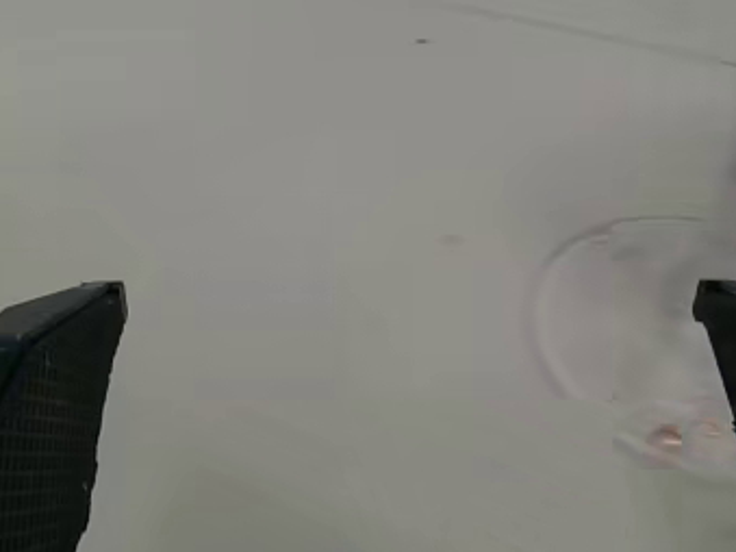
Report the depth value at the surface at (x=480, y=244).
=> About 19.5 cm.
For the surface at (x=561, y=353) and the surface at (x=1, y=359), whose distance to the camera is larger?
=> Looks like the surface at (x=561, y=353).
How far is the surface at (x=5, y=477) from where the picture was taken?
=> Around 6.8 cm.
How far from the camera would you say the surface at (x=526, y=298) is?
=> I'd say 18.2 cm.
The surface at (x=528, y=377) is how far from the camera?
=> 16.6 cm from the camera.
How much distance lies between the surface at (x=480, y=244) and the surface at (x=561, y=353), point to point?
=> Approximately 3.4 cm.
